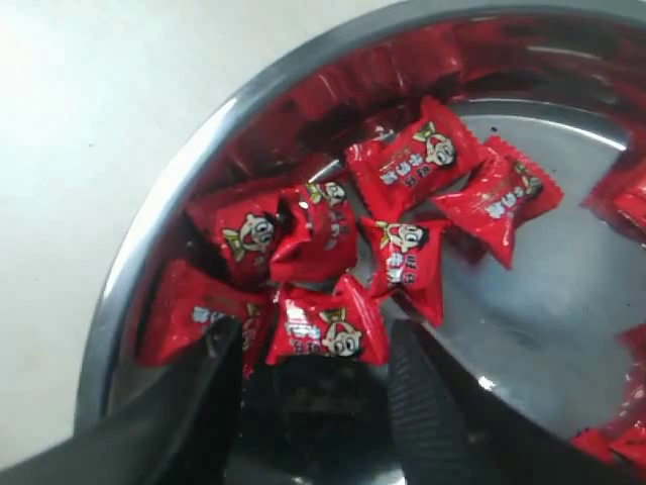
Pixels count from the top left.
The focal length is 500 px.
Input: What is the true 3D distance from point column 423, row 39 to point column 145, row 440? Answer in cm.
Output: Around 13 centimetres.
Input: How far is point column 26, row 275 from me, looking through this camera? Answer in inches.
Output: Around 7 inches.
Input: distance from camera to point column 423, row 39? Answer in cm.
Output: Around 15 centimetres.
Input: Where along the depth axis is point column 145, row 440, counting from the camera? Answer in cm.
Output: Around 7 centimetres.
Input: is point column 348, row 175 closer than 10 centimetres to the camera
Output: No.
